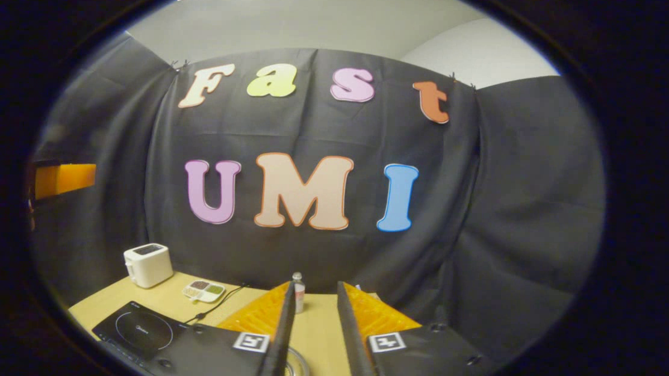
the spot at pixel (411, 301) camera depth (inches) = 30.5
measured depth of the spot at pixel (179, 135) (inches) = 25.9
depth at the spot at pixel (398, 163) (inches) = 30.2
the spot at pixel (411, 301) ↔ the spot at pixel (179, 135) distance (inches) = 57.6
the spot at pixel (293, 258) camera range (inches) = 29.2
depth to the spot at pixel (247, 214) (inches) = 28.2
the spot at pixel (448, 115) depth (inches) = 31.4
camera depth of the spot at pixel (465, 178) (inches) = 31.1
